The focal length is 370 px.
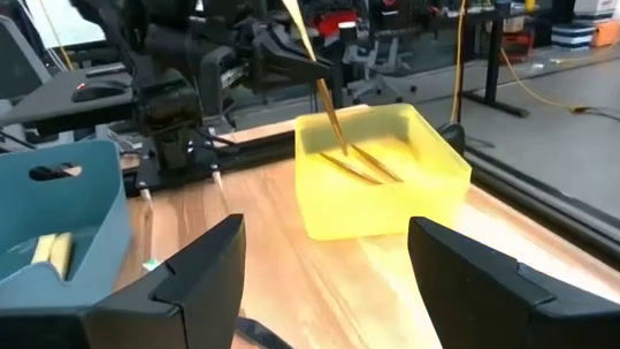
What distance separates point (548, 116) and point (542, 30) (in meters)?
2.295

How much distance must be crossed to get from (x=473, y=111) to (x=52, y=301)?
10.842ft

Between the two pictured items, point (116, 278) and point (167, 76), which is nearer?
point (116, 278)

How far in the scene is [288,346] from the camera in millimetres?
303

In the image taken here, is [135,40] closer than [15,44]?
Yes

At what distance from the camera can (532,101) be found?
10.313ft

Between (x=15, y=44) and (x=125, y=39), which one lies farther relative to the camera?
(x=15, y=44)

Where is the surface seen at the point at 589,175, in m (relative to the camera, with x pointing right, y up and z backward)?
(1.548, -0.006, -2.087)

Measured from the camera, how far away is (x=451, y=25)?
2308 mm

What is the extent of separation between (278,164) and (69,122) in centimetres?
57.4

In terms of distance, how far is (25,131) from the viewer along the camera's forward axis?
2.744ft

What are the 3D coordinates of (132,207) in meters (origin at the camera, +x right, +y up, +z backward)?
(-0.254, -0.048, -0.528)

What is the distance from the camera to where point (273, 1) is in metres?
0.418

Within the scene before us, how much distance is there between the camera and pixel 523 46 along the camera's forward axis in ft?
13.206

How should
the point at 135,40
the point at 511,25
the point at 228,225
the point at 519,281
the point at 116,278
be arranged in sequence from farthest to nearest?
1. the point at 511,25
2. the point at 135,40
3. the point at 116,278
4. the point at 228,225
5. the point at 519,281

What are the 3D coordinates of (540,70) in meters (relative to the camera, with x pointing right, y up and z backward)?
(2.336, 1.054, -3.794)

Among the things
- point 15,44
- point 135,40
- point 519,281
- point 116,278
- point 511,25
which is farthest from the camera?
point 511,25

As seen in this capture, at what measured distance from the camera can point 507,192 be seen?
45.0cm

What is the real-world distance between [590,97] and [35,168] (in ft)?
12.345

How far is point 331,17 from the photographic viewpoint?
2453 millimetres

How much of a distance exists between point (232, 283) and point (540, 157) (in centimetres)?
266.3

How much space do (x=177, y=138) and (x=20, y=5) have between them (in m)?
2.484

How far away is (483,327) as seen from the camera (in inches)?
2.89
